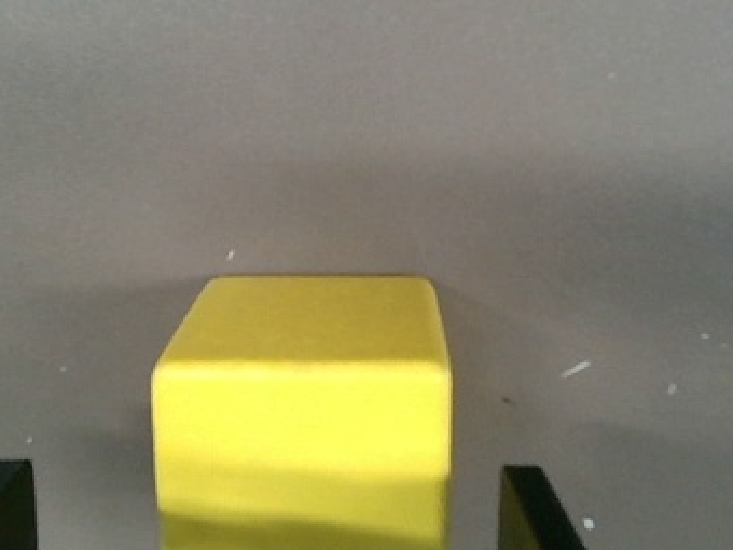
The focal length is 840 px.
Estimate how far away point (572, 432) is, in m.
0.186
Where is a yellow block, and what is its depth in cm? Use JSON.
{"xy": [298, 387], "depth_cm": 13.1}
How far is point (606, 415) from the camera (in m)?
0.185
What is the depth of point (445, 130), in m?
0.174
